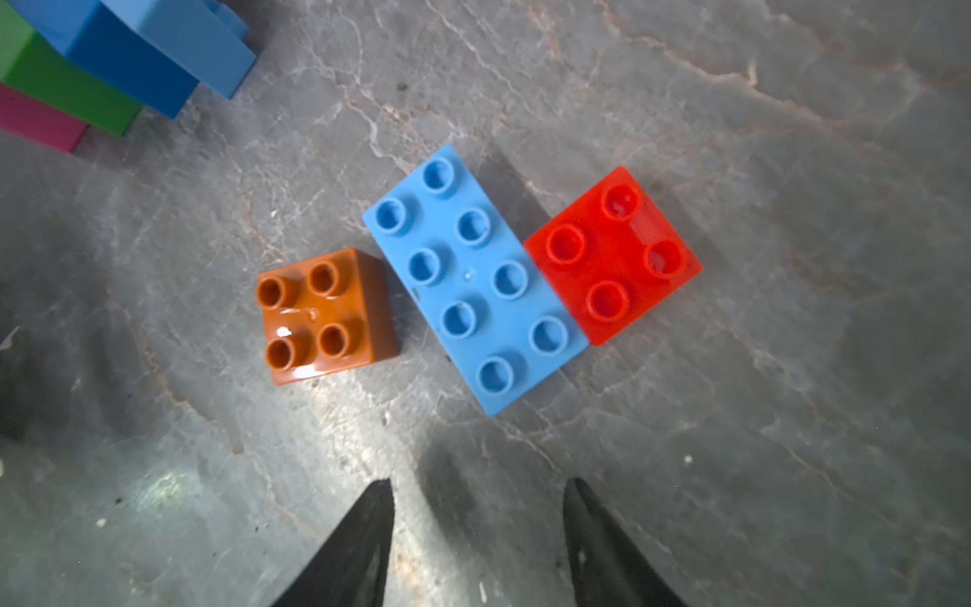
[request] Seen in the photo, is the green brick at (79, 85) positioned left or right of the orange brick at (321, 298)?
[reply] left
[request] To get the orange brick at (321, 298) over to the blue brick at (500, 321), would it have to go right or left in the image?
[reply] right
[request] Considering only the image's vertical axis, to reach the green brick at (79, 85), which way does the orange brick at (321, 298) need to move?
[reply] up
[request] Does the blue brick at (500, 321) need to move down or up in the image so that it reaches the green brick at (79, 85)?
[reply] up
